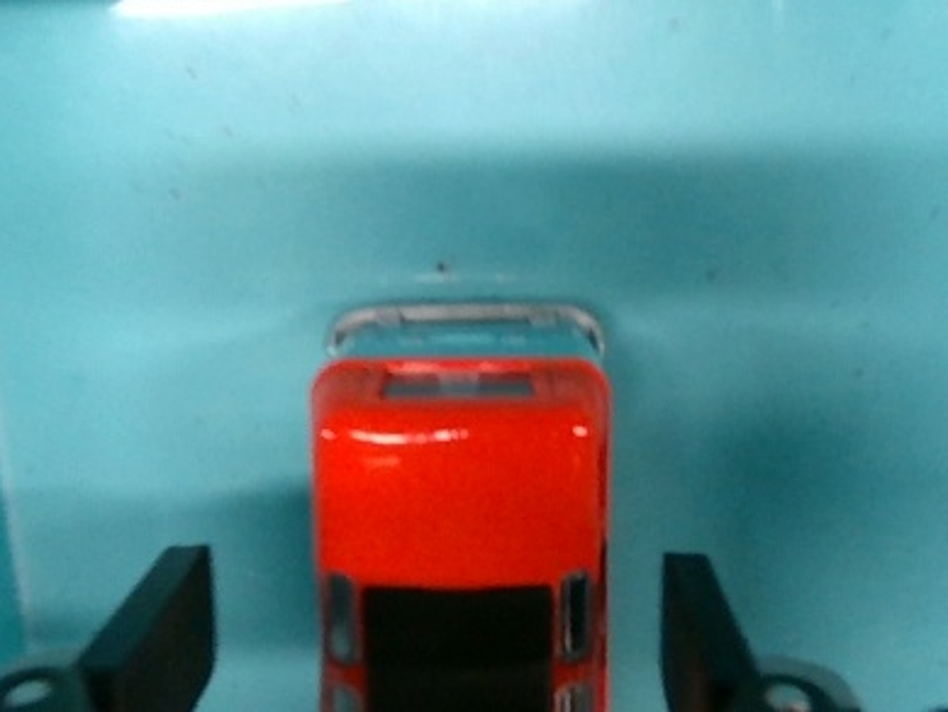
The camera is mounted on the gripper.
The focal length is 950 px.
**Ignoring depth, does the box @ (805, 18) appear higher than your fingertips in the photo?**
Yes.

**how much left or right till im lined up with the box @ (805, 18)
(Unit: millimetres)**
The side-to-side move that centers the gripper on the box @ (805, 18) is 67 mm to the right.

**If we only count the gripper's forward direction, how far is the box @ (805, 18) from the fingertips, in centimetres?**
Only counting the approach direction, the box @ (805, 18) is forward of the fingertip plane by 2.4 cm.

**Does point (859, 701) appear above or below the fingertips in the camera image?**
Point (859, 701) appears below the fingertips in the camera image.

